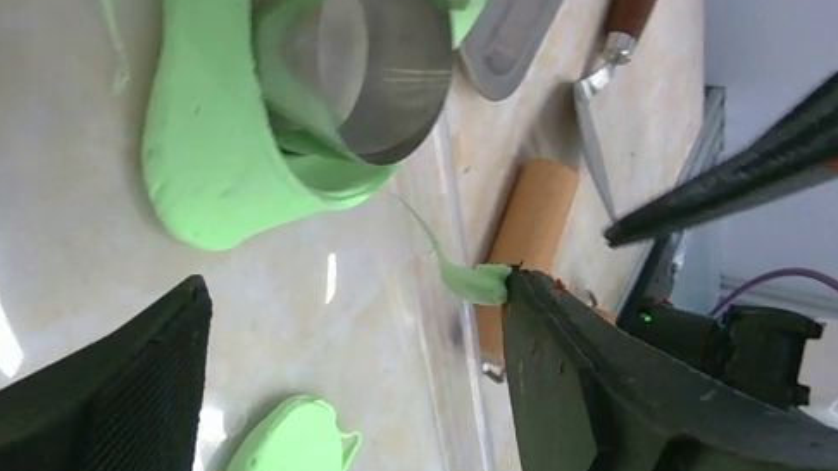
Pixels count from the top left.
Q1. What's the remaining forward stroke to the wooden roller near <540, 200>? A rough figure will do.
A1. 6 inches

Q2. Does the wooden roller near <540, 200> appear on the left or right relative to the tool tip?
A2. right

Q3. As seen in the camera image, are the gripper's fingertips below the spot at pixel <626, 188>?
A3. yes

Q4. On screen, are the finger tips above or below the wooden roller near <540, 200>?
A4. below

